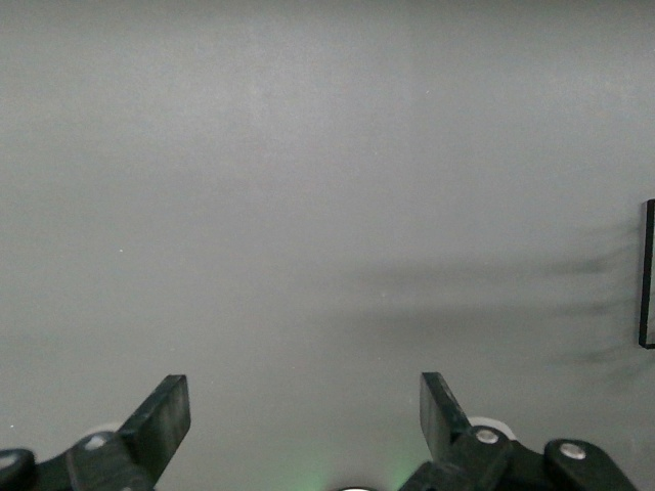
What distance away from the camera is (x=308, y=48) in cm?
53.0

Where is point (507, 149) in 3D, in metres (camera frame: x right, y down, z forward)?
(0.245, -0.139, 0.549)

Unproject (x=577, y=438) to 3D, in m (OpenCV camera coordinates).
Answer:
(0.399, 0.305, 0.635)

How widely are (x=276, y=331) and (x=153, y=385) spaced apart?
0.741ft

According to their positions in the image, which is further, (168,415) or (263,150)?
(263,150)

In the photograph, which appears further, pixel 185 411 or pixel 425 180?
pixel 425 180

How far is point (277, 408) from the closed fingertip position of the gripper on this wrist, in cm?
52.1

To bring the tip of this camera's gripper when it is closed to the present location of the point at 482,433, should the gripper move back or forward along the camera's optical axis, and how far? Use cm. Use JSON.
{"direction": "back", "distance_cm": 5.8}

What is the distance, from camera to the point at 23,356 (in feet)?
2.08

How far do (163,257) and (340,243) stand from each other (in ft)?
0.88

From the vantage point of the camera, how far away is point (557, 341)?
604 mm

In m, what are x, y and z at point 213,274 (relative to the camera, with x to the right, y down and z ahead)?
(-0.177, 0.037, 0.598)

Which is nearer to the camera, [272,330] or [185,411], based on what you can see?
[185,411]

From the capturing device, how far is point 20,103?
0.56 meters

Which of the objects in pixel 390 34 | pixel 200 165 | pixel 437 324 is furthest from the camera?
pixel 437 324

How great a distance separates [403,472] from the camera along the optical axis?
0.66m

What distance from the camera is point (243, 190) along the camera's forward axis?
57.2 centimetres

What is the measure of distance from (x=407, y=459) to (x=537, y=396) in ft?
0.77

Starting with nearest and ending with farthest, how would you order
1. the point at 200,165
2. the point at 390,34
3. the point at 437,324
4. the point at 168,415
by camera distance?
the point at 168,415, the point at 390,34, the point at 200,165, the point at 437,324

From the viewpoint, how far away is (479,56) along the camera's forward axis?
0.53 meters

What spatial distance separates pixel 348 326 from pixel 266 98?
35.2cm

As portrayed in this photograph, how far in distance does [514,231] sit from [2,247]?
30.19 inches

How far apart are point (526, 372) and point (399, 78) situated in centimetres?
48.2

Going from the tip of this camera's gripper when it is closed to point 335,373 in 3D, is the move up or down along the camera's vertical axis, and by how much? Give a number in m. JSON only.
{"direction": "down", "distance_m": 0.134}

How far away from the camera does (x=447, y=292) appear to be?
59.3 cm

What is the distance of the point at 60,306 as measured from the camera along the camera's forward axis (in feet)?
2.02

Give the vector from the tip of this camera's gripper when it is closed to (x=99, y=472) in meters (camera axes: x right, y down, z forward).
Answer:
(-0.043, -0.011, -0.073)
